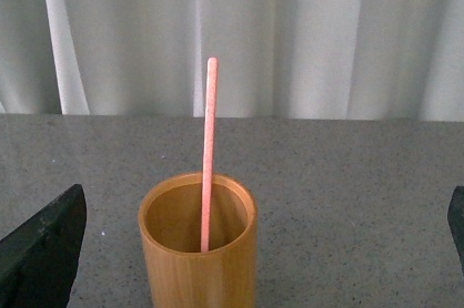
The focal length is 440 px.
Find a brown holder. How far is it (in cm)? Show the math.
Location: (203, 291)
Edge pixels: (147, 265), (254, 265)
Size in pixels = 254 - 147 = 107 px
Actual size ≈ 7.5 cm
Depth = focal length · actual size / size in pixels = 440 · 7.5 / 107 = 30.8 cm
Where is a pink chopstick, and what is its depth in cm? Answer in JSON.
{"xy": [211, 103], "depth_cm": 33.3}
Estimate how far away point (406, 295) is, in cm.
39.5
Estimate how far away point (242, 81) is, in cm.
64.4
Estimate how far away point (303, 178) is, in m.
0.543
